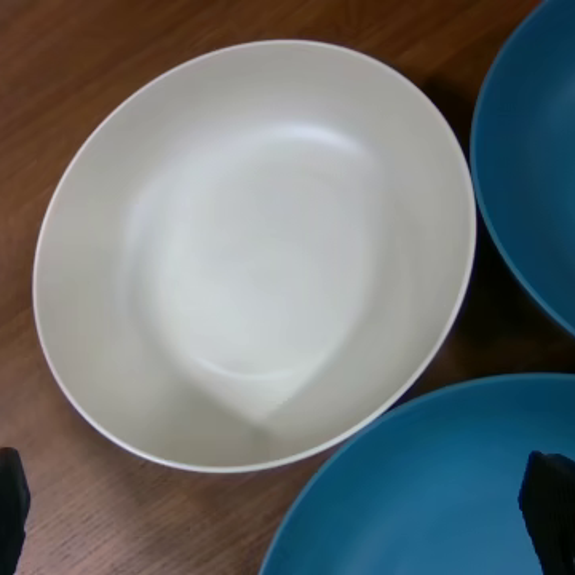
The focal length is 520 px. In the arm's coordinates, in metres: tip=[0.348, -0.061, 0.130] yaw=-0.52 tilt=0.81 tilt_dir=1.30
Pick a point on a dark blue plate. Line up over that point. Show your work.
Dark blue plate: at (404, 510)
Going straight down, the gripper lands at: (357, 475)
Gap right in the image ≈ 0.016 m
Gap up in the image ≈ -0.013 m
Image right, in the arm's axes = (cos(yaw), sin(yaw)) = (cos(-0.52), sin(-0.52)) = (0.868, -0.497)
Image up, in the arm's axes = (-sin(yaw), cos(yaw)) = (0.497, 0.868)
Move = gap right * image right + gap up * image up = 0.016 * (0.868, -0.497) + (-0.013) * (0.497, 0.868) = (0.007, -0.019) m
New position = tip + move = (0.348, -0.061) + (0.007, -0.019) = (0.355, -0.080) m
Length of the move = sqrt(0.007^2 + (-0.019)^2) = 0.02025 m
Lined up already (within 0.02 m)? 0.02025 >= 0.02, so no
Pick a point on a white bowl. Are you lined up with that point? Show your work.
White bowl: at (257, 233)
Going straight down, the gripper lands at: (357, 475)
Gap right in the image ≈ -0.053 m
Gap up in the image ≈ 0.121 m
Image right, in the arm's axes = (cos(yaw), sin(yaw)) = (cos(-0.52), sin(-0.52)) = (0.868, -0.497)
Image up, in the arm's axes = (-sin(yaw), cos(yaw)) = (0.497, 0.868)
Move = gap right * image right + gap up * image up = -0.053 * (0.868, -0.497) + 0.121 * (0.497, 0.868) = (0.014, 0.131) m
New position = tip + move = (0.348, -0.061) + (0.014, 0.131) = (0.362, 0.070) m
Length of the move = sqrt(0.014^2 + 0.131^2) = 0.132 m
Lined up (within 0.02 m)? 0.132 >= 0.02, so no
